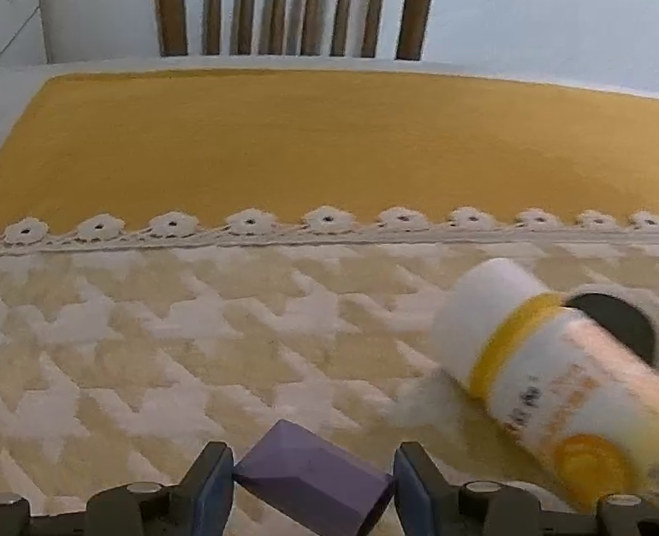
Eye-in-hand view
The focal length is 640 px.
[request] How far does the purple block seen at (316, 492) lie from the point of view of this shot? Roughly is fine. Spell it out.
[reply] thirteen centimetres
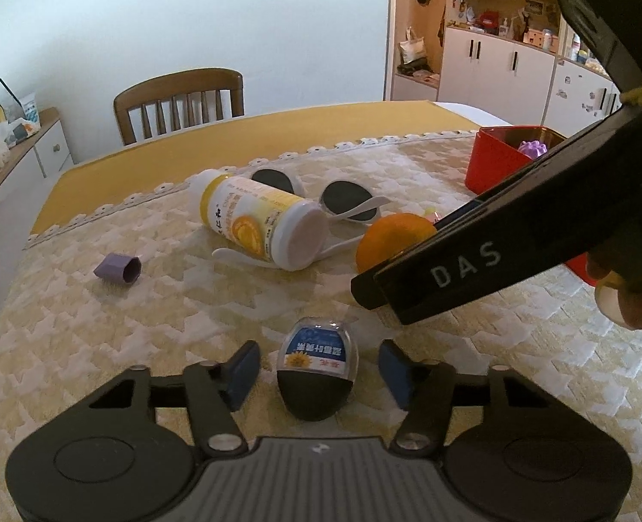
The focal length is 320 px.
[request] How far does the blue label seen at (318, 344) lie from the point of view of this shot? Roughly is fine. Spell it out.
[reply] fifteen centimetres
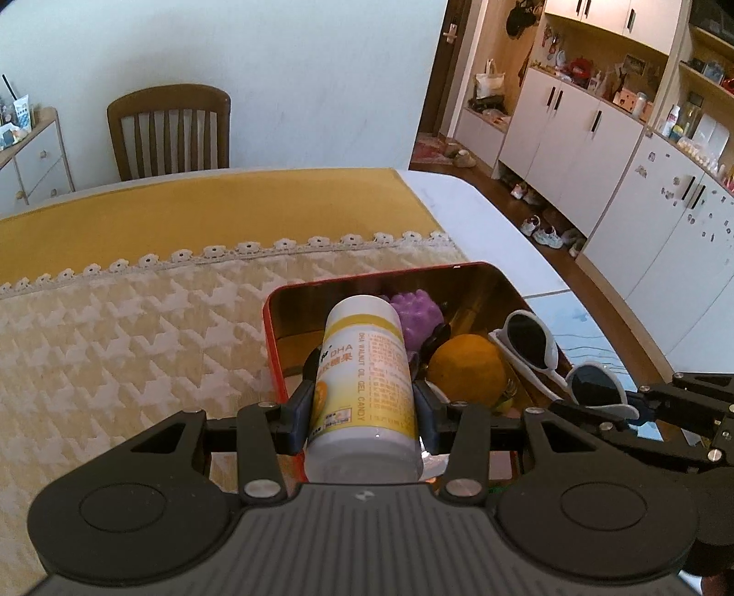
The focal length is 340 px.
[request] How far does the purple knobbly toy seen at (420, 317) lie from the point of view of this shot? Roughly is fine. Spell it out.
[reply] twenty-two centimetres
